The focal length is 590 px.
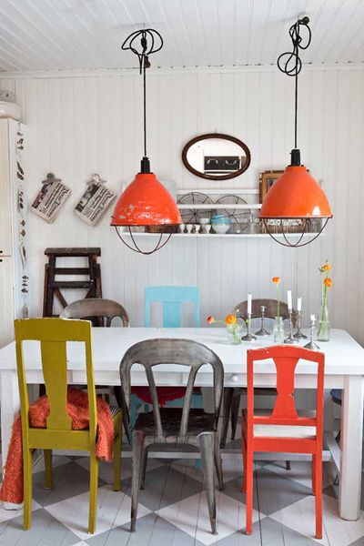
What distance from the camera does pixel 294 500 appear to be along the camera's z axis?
10.4 feet

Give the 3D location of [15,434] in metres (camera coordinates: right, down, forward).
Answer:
(-0.82, 0.80, 2.93)

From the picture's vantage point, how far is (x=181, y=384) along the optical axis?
307 cm

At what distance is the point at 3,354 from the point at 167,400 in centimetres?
97

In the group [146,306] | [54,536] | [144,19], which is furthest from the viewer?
[146,306]

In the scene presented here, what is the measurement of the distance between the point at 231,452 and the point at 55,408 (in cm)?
104

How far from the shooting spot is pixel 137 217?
10.1ft

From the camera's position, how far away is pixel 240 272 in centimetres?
448

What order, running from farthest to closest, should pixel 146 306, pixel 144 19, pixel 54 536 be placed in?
1. pixel 146 306
2. pixel 144 19
3. pixel 54 536

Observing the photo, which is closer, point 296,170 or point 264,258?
point 296,170

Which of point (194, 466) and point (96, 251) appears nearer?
point (194, 466)

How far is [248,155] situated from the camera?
4363mm

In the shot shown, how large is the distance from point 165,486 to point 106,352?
819mm

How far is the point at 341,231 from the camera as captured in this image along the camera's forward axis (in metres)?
4.39

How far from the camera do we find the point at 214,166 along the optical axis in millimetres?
4410

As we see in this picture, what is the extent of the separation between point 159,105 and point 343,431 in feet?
8.82

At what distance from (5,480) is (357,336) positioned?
2.72 metres

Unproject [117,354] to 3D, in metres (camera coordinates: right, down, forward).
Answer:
(-0.35, 0.44, 3.22)

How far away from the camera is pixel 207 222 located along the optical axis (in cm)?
428

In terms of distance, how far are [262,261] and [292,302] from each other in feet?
1.24

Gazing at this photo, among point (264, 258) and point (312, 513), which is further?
point (264, 258)

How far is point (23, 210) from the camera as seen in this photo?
4.50 metres

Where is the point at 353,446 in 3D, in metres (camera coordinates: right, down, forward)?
(0.85, 0.86, 2.94)
